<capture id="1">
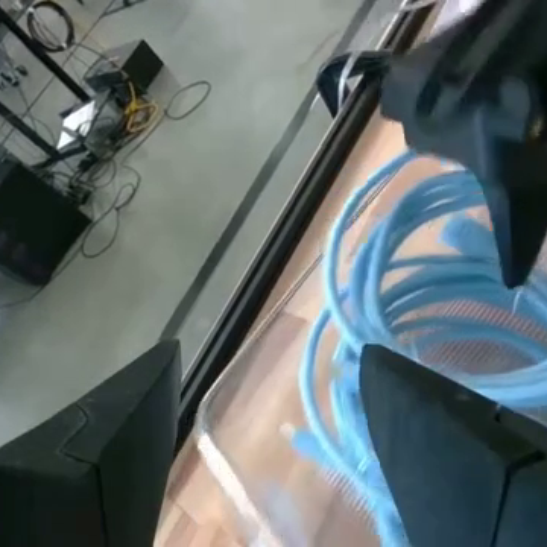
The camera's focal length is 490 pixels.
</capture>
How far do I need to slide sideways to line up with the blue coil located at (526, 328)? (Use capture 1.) right 16.0 cm
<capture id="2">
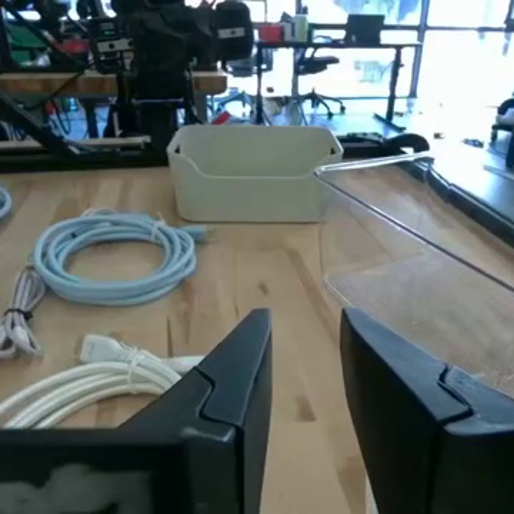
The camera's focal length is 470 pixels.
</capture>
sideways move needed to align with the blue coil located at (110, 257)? left 17.0 cm
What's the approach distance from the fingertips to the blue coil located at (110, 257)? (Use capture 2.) 33.2 cm
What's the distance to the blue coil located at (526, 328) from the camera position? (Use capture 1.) 27.8 cm
